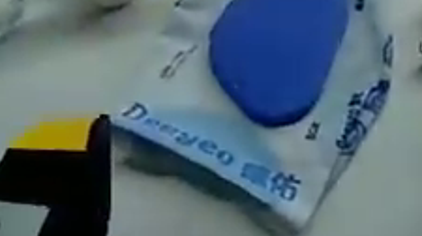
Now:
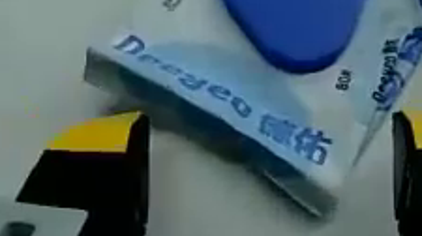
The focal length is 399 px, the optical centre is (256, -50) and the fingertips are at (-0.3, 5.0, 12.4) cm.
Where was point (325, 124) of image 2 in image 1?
[296, 168]
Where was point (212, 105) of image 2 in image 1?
[202, 158]
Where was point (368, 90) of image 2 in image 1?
[333, 139]
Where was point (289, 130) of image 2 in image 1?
[265, 174]
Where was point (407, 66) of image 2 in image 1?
[370, 115]
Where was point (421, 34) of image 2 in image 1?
[383, 86]
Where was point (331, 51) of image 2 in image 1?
[302, 106]
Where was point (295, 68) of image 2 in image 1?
[272, 122]
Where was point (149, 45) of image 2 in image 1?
[150, 111]
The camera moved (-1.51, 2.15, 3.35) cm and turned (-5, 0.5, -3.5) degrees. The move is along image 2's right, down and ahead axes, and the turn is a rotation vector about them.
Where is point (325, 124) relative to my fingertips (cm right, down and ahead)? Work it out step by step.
Same point in image 1: (296, 168)
Lens distortion: large, but it mostly cancels out here
With the camera's turn undone = (296, 168) rotated by (5, -0.5, 3.5) degrees = (279, 126)
Disparity in x = 279 - 325 = -46 px
Pixels from centre = 279 - 256 = 23 px
Depth = (focal length · move right - pixels from centre · move ahead) / disparity = (399 · (-1.51) - 23 · 3.35) / (-46) = (-602.49 - 77.05) / (-46) = -679.54 / (-46) = 14.8 cm
Right of the camera ≈ 2.8 cm
Down from the camera ≈ 7.0 cm
Offset = (right, down, depth) - fingertips = (2.8, 7.0, 14.8) - (-0.3, 5.0, 12.4) = (3.1, 2.0, 2.4) cm
Between the fingers? no
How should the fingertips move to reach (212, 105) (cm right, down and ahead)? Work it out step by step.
Same point in image 1: (202, 158)
Lens distortion: too large to triangulate
Depth ≈ 12.7 cm
Right of the camera ≈ -1.5 cm
Down from the camera ≈ 5.3 cm
Offset = (right, down, depth) - fingertips = (-1.5, 5.3, 12.7) - (-0.3, 5.0, 12.4) = (-1.2, 0.3, 0.3) cm
Between the fingers? yes
